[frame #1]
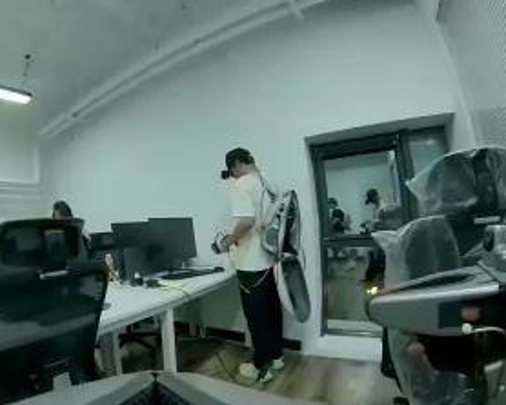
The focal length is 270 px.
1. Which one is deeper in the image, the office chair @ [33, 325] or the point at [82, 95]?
point at [82, 95]
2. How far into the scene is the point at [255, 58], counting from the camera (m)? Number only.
2.65
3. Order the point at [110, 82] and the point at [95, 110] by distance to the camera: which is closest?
point at [110, 82]
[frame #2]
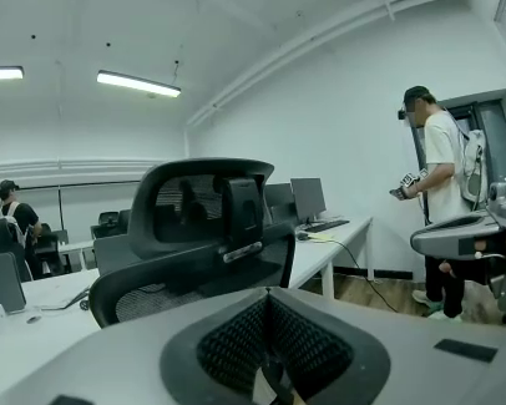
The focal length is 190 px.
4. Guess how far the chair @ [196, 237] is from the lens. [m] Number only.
0.34
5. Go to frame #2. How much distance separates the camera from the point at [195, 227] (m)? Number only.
0.34
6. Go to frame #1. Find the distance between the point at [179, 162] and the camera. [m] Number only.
2.84
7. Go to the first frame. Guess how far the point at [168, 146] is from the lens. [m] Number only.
2.89
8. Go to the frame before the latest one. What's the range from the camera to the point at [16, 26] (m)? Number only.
1.97
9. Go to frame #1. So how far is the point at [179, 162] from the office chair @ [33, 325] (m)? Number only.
2.38
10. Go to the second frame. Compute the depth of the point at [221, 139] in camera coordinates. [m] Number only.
3.44
